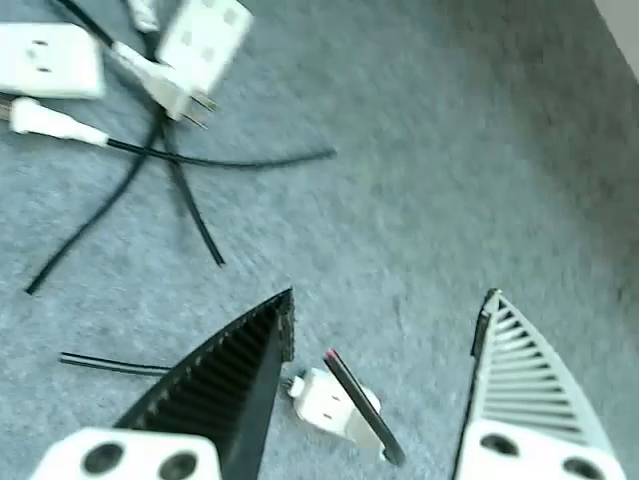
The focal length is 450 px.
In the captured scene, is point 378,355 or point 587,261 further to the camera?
point 587,261

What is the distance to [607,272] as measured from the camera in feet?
1.105

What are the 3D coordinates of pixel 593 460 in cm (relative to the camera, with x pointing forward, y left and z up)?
(7.0, -4.3, -3.4)

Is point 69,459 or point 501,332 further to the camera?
point 501,332

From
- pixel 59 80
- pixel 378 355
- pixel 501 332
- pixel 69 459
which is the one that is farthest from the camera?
pixel 378 355

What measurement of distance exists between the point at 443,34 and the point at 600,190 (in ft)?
0.531

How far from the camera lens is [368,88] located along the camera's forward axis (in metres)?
0.268

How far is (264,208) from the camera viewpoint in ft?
0.859

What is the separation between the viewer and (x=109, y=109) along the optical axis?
0.770ft

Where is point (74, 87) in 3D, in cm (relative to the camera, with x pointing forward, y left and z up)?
(21.5, 11.6, 7.2)

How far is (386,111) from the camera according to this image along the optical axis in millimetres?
273

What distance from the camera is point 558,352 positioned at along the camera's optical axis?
33.5 cm

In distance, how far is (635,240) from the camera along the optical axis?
34.1 centimetres

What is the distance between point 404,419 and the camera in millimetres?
308

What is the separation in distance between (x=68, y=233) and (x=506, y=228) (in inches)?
10.57

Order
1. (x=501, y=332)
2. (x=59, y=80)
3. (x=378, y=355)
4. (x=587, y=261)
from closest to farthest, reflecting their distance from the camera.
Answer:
(x=501, y=332) < (x=59, y=80) < (x=378, y=355) < (x=587, y=261)

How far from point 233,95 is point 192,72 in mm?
24

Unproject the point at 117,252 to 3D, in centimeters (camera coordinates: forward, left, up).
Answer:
(24.5, 11.0, -0.7)

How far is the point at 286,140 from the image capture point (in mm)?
260

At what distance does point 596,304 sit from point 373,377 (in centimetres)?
18.1

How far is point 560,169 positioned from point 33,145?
1.056 feet

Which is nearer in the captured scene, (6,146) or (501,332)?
(501,332)

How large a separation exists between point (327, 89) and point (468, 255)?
0.142m
